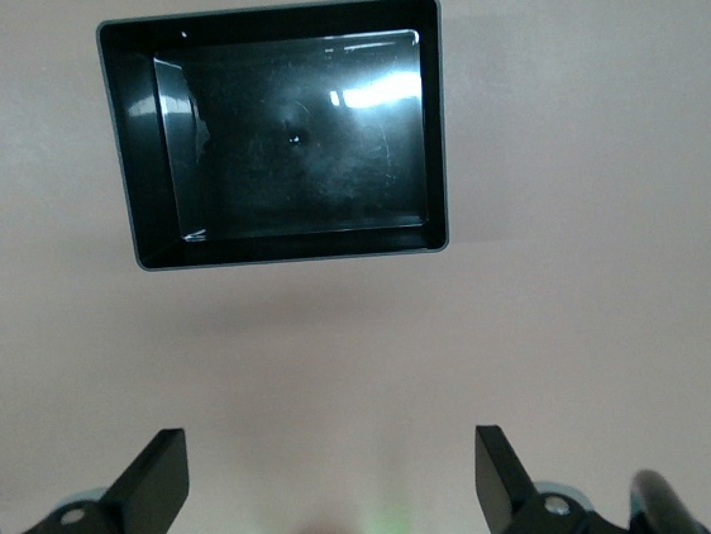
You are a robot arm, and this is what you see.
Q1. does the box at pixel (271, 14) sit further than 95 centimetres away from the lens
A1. Nope

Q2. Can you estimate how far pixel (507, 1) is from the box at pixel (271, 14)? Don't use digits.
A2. Twenty-six centimetres

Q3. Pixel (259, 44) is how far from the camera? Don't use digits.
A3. Fifty-five centimetres

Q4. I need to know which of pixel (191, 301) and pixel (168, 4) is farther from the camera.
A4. Pixel (191, 301)

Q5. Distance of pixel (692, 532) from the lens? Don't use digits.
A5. Nine centimetres

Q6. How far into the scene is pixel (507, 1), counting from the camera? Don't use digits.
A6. Fifty-two centimetres

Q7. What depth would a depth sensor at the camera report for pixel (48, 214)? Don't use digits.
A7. Sixty-one centimetres

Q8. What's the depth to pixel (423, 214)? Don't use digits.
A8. Fifty-eight centimetres

